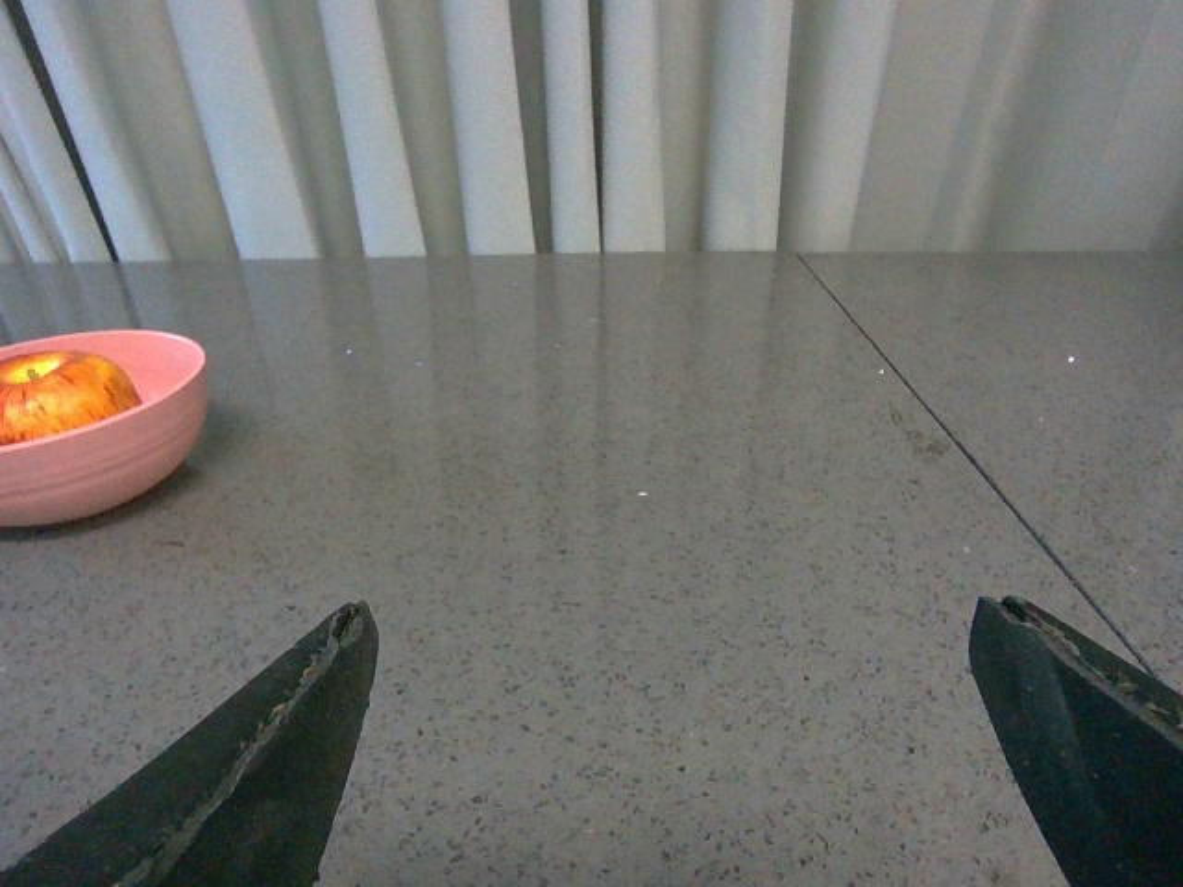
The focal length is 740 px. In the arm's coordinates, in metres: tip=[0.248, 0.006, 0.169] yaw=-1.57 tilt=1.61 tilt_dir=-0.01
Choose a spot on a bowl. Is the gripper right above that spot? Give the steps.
Bowl: at (93, 435)
Where the gripper would land: below the image
Offset right in the image ≈ -0.210 m
Offset up in the image ≈ 0.183 m
Image right, in the arm's axes = (cos(yaw), sin(yaw)) = (cos(-1.57), sin(-1.57)) = (0.001, -1.000)
Image up, in the arm's axes = (-sin(yaw), cos(yaw)) = (1.000, 0.001)
Move = offset right × image right + offset up × image up = -0.210 × (0.001, -1.000) + 0.183 × (1.000, 0.001) = (0.183, 0.210) m
Goal = tip + move = (0.248, 0.006) + (0.183, 0.210) = (0.431, 0.216) m
Distance to move = √(0.183² + 0.210²) = 0.279 m
Lined up (within 0.02 m)? 0.279 ≥ 0.02, so no
